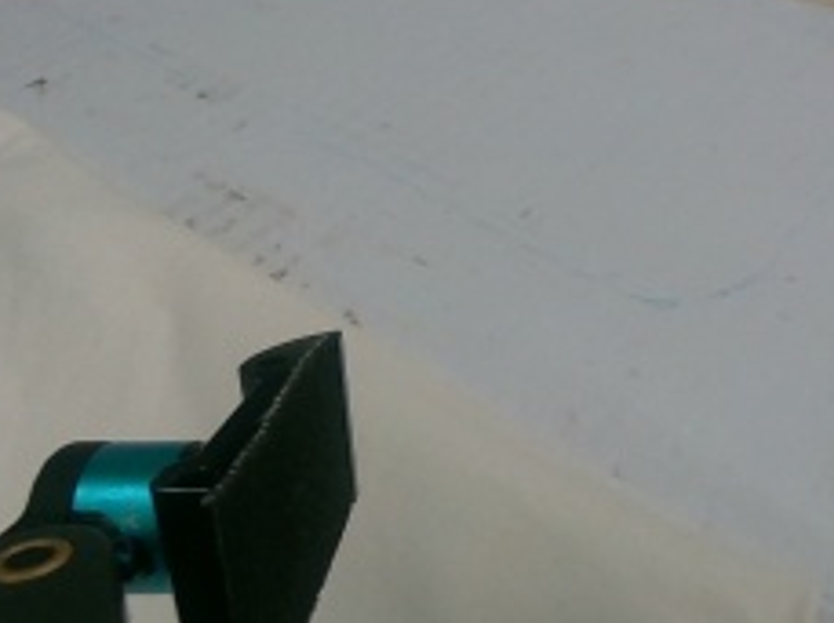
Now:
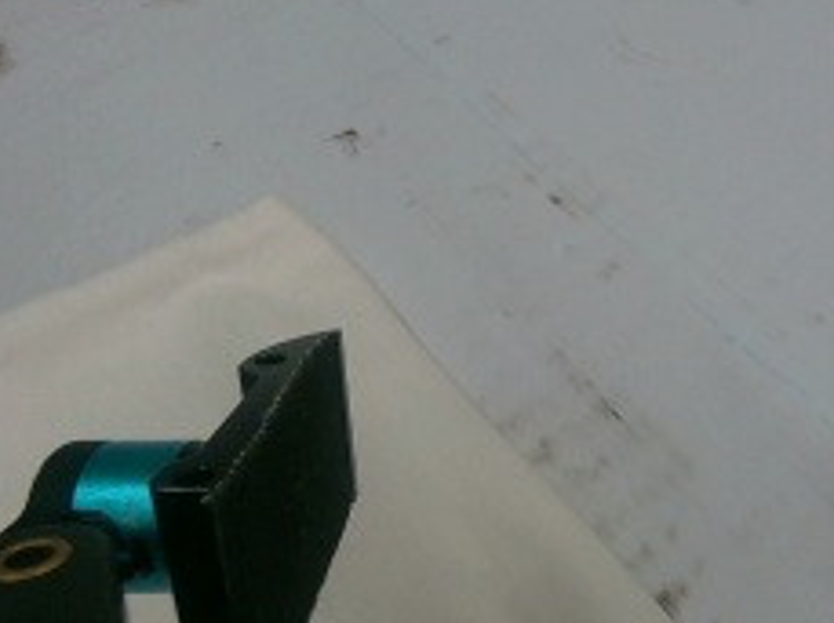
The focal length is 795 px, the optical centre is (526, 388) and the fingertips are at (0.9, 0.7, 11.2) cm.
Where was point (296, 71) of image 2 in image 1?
out of view
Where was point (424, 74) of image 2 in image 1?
[99, 40]
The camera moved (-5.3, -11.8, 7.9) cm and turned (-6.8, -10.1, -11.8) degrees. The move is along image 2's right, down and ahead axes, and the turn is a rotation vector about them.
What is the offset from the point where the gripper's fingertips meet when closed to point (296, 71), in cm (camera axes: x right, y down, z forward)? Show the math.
In image 1: out of view, so can't triangulate
Depth by eye ≈ 28.3 cm
Right of the camera = (x − centre x) × depth ÷ focal length = (296 − 526) × 28.3 ÷ 795 = -8.2 cm
Down from the camera = (y − centre y) × depth ÷ focal length = (71 − 388) × 28.3 ÷ 795 = -11.3 cm
Offset = (right, down, depth) − fingertips = (-8.2, -11.3, 28.3) − (0.9, 0.7, 11.2) = (-9.1, -12.0, 17.1) cm
Would the fingertips close on that exact spot? no
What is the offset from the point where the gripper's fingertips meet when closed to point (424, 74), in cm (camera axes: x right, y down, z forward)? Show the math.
In image 1: (99, 40)
Lens distortion: small
Corrected for the turn = (99, 40) rotated by (6.8, 10.1, 11.8) degrees = (330, -117)
Parallax in y = -117 − 74 = -191 px
Pixels from centre = -117 − 388 = -505 px
Depth = (focal length × move down − pixels from centre × move ahead) ÷ parallax = (795 × (-11.8) − (-505) × 7.9) ÷ (-191) = (-9381 − (-3989.5)) ÷ (-191) = -5391.5 ÷ (-191) = 28.2 cm
Right of the camera = (x − centre x) × depth ÷ focal length = (424 − 526) × 28.2 ÷ 795 = -3.6 cm
Down from the camera = (y − centre y) × depth ÷ focal length = (74 − 388) × 28.2 ÷ 795 = -11.1 cm
Offset = (right, down, depth) − fingertips = (-3.6, -11.1, 28.2) − (0.9, 0.7, 11.2) = (-4.5, -11.8, 17.0) cm
Would the fingertips close on that exact spot? no
